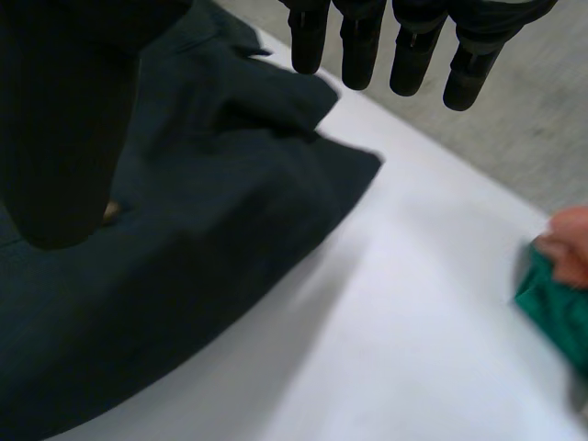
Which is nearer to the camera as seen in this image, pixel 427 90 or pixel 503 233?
pixel 503 233

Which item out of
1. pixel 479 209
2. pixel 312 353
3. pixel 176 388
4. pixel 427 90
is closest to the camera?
pixel 176 388

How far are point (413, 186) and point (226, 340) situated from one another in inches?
13.71

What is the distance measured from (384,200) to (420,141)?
29.7cm

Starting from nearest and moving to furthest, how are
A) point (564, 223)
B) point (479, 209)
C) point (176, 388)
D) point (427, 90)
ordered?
point (176, 388) < point (564, 223) < point (479, 209) < point (427, 90)

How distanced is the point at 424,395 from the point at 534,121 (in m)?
0.571

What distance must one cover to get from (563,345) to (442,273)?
127mm

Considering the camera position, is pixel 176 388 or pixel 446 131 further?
pixel 446 131

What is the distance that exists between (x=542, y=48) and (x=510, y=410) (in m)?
0.558

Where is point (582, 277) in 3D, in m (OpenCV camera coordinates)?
(0.298, 0.061, 0.367)

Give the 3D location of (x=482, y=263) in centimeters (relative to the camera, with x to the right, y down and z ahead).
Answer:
(20.7, 4.9, 38.8)

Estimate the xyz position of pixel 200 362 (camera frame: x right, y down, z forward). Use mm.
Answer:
(-43, 70, 173)

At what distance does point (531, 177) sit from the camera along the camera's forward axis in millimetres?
641

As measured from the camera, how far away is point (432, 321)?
277 mm

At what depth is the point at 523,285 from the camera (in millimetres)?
386

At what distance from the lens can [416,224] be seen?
383 millimetres

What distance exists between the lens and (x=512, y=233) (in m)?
0.497

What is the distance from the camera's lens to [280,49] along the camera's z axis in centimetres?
68.4

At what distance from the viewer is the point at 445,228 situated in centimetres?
40.8

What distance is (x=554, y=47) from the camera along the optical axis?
551mm

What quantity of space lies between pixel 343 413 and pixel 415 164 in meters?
0.411

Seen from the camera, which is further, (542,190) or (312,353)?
(542,190)

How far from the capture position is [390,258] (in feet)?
1.029
